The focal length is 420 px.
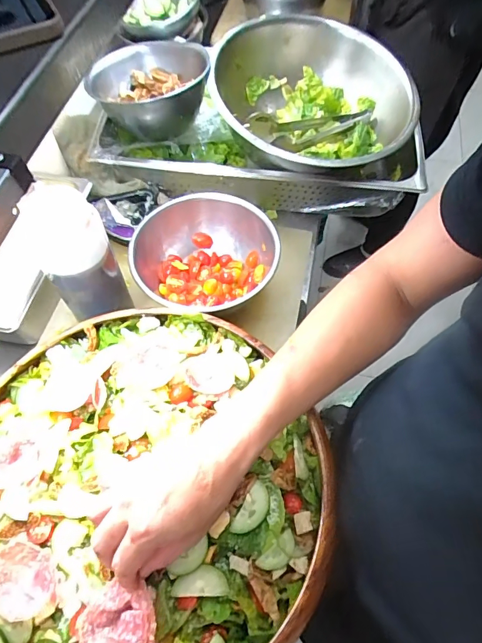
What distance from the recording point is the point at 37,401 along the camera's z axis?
44.5cm

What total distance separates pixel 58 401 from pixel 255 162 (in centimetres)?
54.4

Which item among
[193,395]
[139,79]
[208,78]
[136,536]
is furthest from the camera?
[139,79]

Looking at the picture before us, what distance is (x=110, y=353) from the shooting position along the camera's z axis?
470 mm

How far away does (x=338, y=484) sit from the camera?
395mm

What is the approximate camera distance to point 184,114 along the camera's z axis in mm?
652

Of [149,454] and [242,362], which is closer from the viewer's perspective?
[149,454]

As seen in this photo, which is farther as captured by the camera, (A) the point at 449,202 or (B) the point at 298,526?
(B) the point at 298,526

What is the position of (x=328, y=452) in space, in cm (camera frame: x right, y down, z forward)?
(8.4, 12.6, 40.2)

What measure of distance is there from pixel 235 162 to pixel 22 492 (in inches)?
24.26

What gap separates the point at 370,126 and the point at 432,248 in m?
0.52

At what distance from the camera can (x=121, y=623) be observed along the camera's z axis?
339 millimetres

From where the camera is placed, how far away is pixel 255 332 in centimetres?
59.1

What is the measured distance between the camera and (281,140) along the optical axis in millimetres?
664

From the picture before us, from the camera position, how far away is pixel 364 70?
2.408ft

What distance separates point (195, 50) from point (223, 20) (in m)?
0.35

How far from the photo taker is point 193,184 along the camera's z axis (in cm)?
67.1

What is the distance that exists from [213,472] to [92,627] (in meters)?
0.16

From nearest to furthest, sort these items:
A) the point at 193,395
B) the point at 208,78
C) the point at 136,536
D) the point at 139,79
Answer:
the point at 136,536, the point at 193,395, the point at 208,78, the point at 139,79

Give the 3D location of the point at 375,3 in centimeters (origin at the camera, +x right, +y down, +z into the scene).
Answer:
(36.4, -85.9, 112.9)

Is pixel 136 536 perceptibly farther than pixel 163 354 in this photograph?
No

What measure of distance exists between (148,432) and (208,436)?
6.3cm

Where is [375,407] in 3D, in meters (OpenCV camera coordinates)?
(0.118, 0.075, 0.365)
